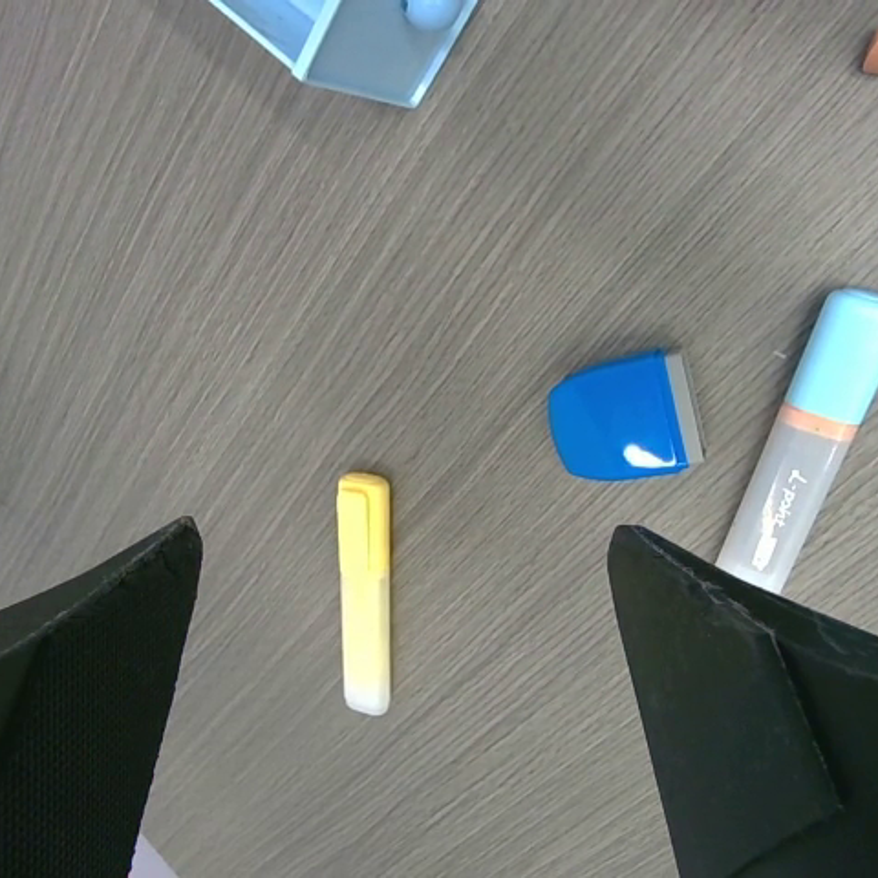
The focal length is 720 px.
* **range to the yellow marker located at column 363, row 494 from gripper tips:** 162 mm.
